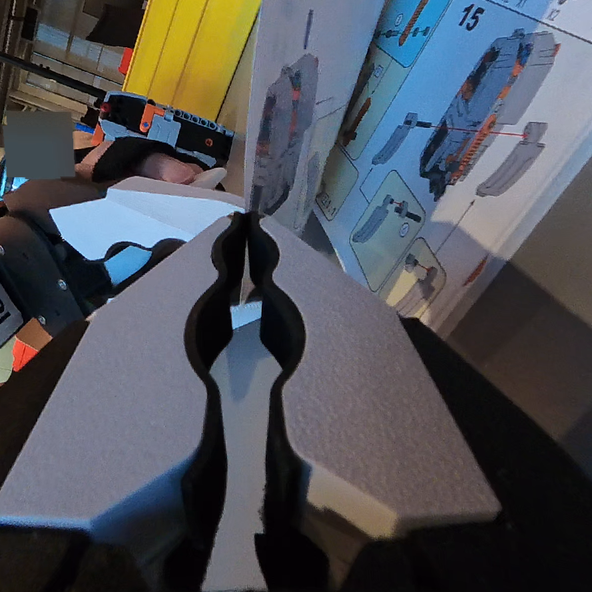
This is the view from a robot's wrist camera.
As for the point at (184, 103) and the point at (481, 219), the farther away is the point at (184, 103).
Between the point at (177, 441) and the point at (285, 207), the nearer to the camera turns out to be the point at (177, 441).
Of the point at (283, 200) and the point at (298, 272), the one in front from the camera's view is the point at (298, 272).
